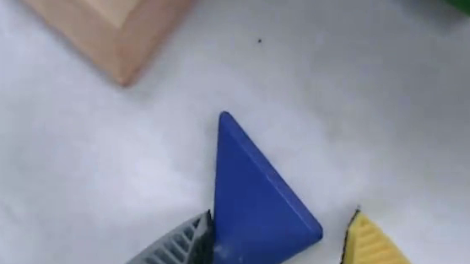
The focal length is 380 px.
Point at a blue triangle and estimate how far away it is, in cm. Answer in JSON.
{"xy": [263, 225], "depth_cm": 11.6}
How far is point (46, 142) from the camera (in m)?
0.126
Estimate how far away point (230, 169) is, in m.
0.115
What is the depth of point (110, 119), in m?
0.121
